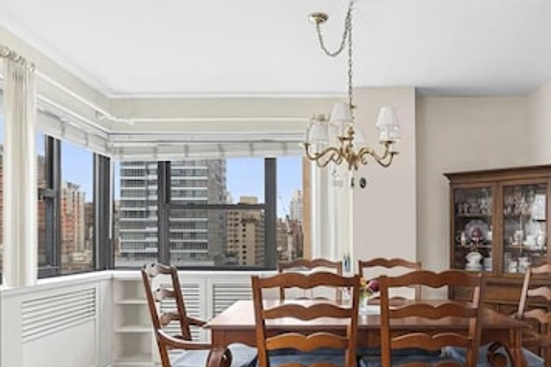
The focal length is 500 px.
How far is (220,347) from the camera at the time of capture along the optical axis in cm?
238

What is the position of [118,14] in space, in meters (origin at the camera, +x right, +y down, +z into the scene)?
(-0.92, -1.00, 3.25)

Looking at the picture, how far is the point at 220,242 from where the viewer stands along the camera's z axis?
194 inches

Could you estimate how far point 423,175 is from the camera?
4.62m

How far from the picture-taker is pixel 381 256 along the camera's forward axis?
14.2 ft

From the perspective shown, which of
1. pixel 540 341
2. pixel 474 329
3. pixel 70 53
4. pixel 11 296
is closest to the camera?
pixel 474 329

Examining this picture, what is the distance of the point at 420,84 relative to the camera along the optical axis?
171 inches

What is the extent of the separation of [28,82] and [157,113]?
1495mm

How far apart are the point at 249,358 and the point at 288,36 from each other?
2.09 m

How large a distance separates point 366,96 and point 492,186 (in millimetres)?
1374

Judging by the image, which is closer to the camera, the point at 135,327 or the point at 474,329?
the point at 474,329

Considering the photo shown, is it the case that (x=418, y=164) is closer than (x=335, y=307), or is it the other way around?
(x=335, y=307)

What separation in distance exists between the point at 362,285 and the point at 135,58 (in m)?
2.42

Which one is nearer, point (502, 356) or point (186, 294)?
point (502, 356)

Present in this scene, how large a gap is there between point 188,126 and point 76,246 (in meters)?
1.46

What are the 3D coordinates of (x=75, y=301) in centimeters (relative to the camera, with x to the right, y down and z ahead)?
(-151, 91, 393)

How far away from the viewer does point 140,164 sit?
16.7 ft

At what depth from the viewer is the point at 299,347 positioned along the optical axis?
7.00 ft

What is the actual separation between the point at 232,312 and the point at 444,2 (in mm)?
2144

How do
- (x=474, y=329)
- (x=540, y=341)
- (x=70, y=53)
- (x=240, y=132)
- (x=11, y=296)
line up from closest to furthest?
(x=474, y=329) < (x=540, y=341) < (x=11, y=296) < (x=70, y=53) < (x=240, y=132)

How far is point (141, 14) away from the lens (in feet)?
10.6

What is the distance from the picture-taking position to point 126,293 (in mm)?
4607

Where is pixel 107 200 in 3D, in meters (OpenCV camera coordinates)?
(-1.57, 0.18, 4.99)
